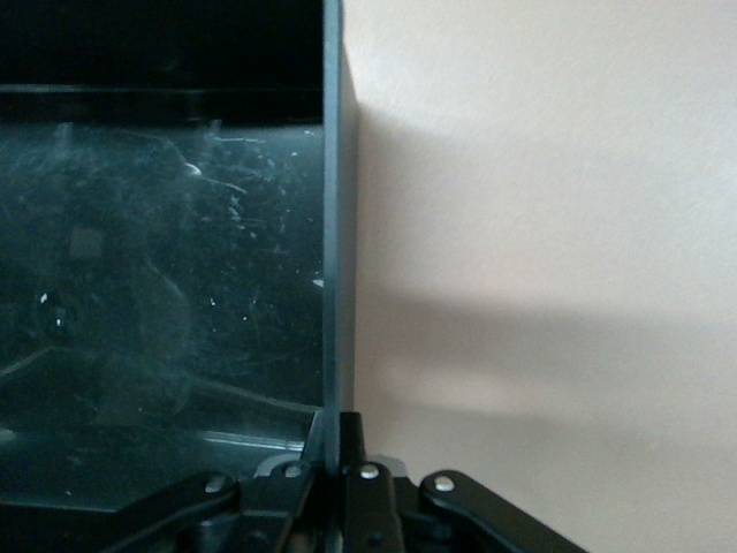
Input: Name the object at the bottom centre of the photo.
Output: a black robot gripper
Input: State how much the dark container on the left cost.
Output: I can't tell its price from the photo.
Input: How far is it from the surface at <82, 464> over to the thin wall located at <332, 230>?
Output: 0.220 meters.
Input: Tell me: the thin wall located at <332, 230> or the surface at <247, 191>, which is nearer the camera?
Output: The thin wall located at <332, 230>.
Input: Can you tell how far the surface at <83, 386> is from the camera?
Output: 0.228 meters.
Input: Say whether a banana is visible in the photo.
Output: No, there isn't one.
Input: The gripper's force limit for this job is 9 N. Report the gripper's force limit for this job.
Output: The gripper's force limit is 9 N.
